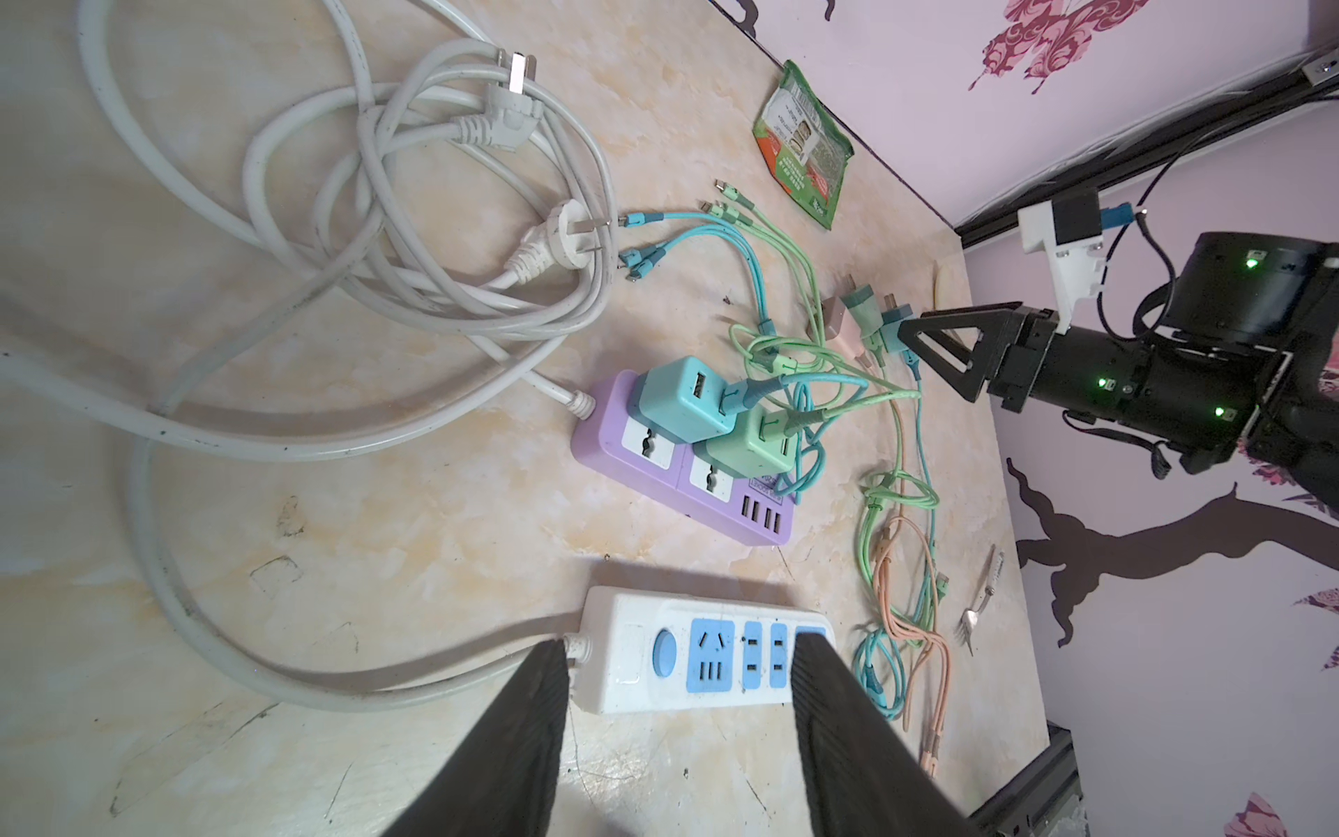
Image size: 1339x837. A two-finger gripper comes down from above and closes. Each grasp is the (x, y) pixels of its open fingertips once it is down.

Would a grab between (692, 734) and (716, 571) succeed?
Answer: Yes

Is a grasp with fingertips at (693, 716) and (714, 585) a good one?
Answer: Yes

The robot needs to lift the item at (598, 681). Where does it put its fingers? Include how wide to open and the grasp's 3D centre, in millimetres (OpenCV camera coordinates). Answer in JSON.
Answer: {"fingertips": [[700, 719], [711, 580]], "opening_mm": 72, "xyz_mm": [18, 142, 285]}

